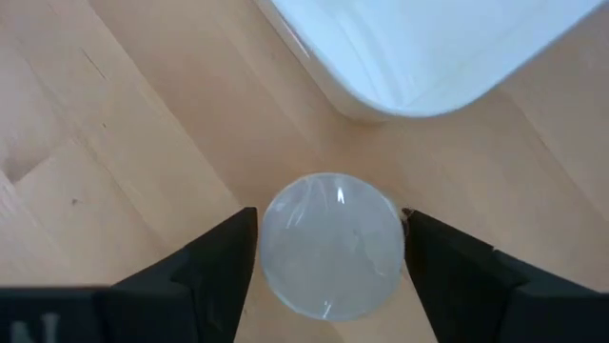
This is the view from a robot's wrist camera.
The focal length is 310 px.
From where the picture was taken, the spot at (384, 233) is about 0.088 m away.
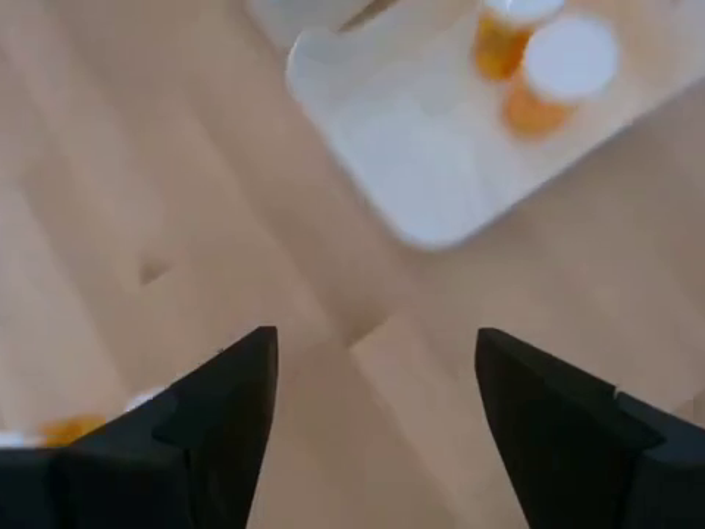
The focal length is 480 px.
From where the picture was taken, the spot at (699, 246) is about 0.289 m away.
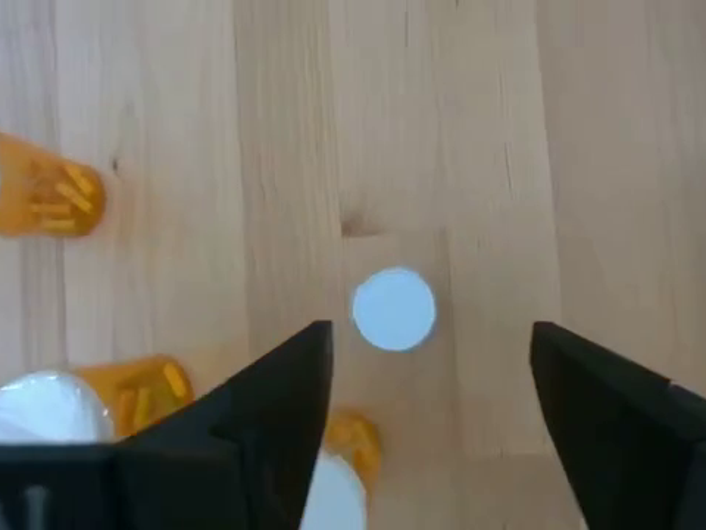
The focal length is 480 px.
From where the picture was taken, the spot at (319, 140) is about 0.220 m away.
